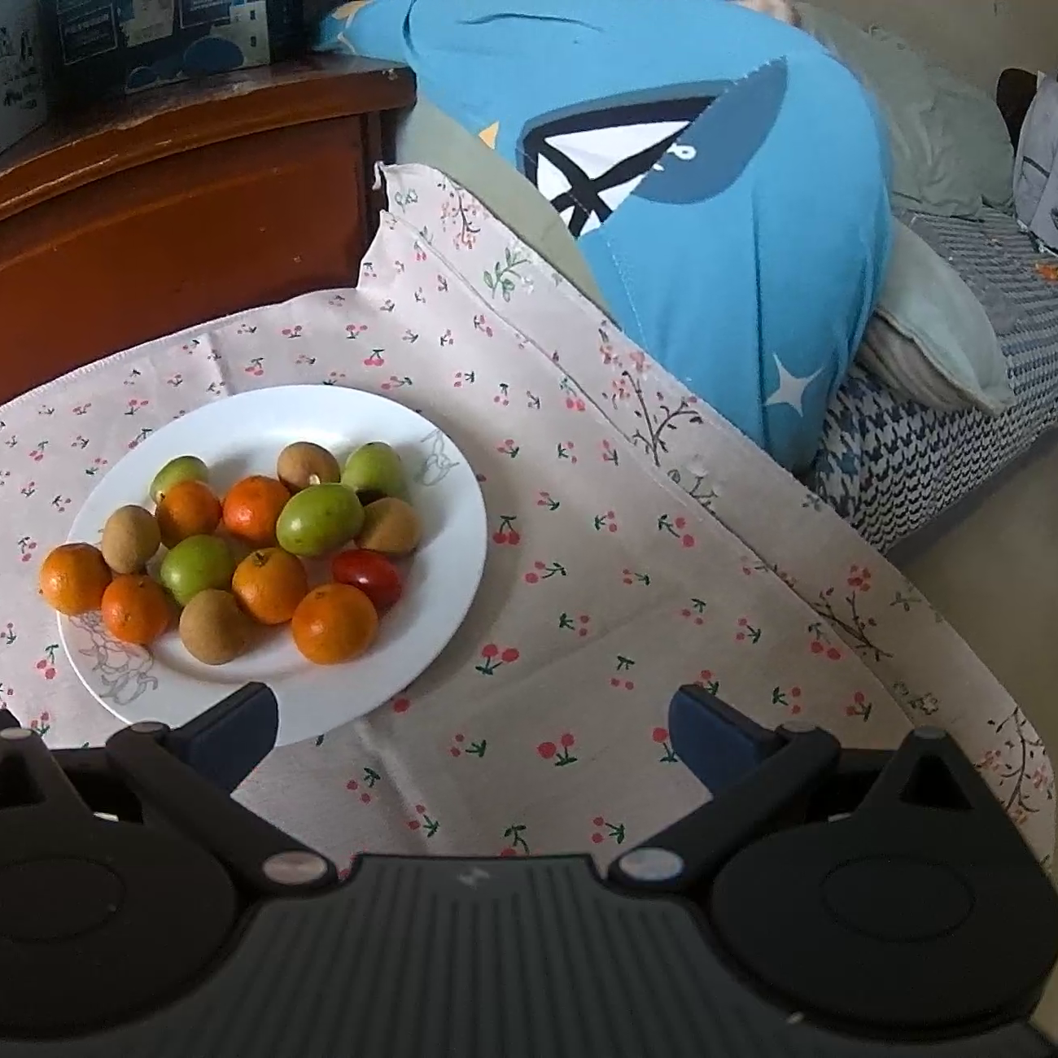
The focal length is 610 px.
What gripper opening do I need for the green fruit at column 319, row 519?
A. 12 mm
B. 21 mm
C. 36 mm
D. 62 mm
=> C
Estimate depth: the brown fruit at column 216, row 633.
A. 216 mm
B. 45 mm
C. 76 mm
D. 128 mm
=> A
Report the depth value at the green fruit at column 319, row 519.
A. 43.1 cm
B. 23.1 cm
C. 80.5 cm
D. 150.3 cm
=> B
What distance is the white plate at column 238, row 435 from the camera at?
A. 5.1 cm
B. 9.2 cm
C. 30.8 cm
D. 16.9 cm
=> C
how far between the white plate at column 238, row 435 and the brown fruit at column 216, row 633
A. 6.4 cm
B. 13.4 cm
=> B
